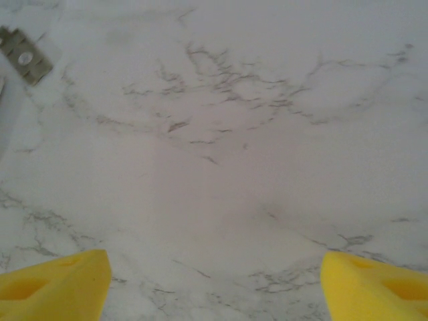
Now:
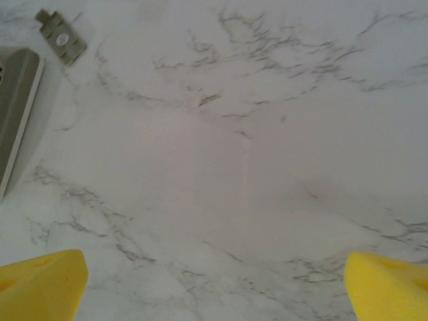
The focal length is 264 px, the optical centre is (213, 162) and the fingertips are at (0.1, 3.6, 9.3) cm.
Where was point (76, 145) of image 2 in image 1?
[41, 168]
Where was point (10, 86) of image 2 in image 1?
out of view
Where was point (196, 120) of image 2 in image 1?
[165, 145]
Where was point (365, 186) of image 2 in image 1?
[314, 206]
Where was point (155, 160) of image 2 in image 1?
[125, 183]
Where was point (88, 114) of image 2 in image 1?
[54, 136]
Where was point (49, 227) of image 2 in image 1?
[10, 252]
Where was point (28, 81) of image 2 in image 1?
out of view
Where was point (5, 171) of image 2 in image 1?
out of view
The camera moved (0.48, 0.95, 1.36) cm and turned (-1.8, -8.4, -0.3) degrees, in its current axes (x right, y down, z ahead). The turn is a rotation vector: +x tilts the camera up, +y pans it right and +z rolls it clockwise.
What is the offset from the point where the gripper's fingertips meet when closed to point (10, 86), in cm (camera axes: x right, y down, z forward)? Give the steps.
Match in image 1: out of view, so can't triangulate
Estimated depth ≈ 20.1 cm
Right of the camera ≈ -15.7 cm
Down from the camera ≈ -5.9 cm
From the fingertips = (right, down, depth) - fingertips = (-15.7, -5.9, 20.1) - (0.1, 3.6, 9.3) = (-15.8, -9.5, 10.8) cm
If I closed now, would that point be between the fingertips? no
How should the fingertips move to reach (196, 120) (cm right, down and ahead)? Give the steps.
Match in image 1: (165, 145)
Lens distortion: small
Corrected for the turn = (165, 145) rotated by (1.8, 8.4, 0.3) degrees = (204, 137)
Disparity in y = 137 - 120 = 17 px
Pixels from centre = 137 - 162 = -25 px
Depth = (focal length · move down - pixels from centre · move ahead) / disparity = (264 · 0.95 - (-25) · 1.36) / 17 = (250.8 - (-34)) / 17 = 284.8 / 17 = 16.8 cm
Right of the camera = (x - centre x) · depth / focal length = (196 - 213) · 16.8 / 264 = -1.1 cm
Down from the camera = (y - centre y) · depth / focal length = (120 - 162) · 16.8 / 264 = -2.7 cm
From the fingertips = (right, down, depth) - fingertips = (-1.1, -2.7, 16.8) - (0.1, 3.6, 9.3) = (-1.2, -6.3, 7.5) cm
If I closed now, would that point be between the fingertips? no
